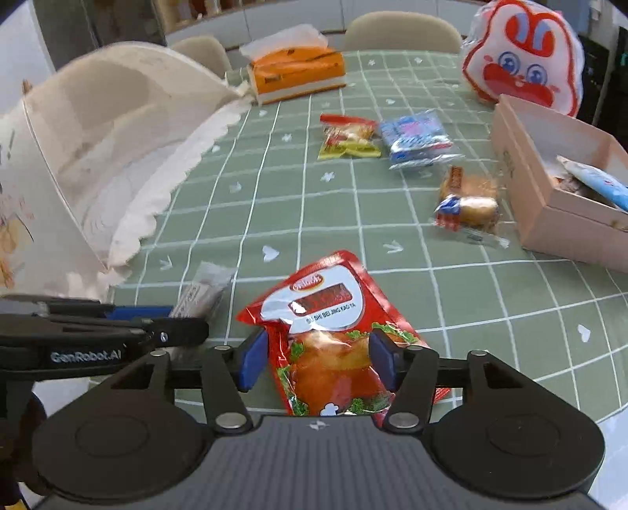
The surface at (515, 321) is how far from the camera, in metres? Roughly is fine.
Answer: around 0.17 metres
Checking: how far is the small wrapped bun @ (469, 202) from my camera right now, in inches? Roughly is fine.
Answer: around 9 inches
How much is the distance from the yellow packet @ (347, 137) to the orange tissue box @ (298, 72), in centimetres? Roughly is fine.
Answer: around 21 centimetres
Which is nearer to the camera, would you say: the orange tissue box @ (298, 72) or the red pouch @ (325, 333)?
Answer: the red pouch
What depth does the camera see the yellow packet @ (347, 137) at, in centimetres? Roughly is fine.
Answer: around 31 centimetres
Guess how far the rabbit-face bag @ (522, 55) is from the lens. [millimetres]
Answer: around 273 millimetres
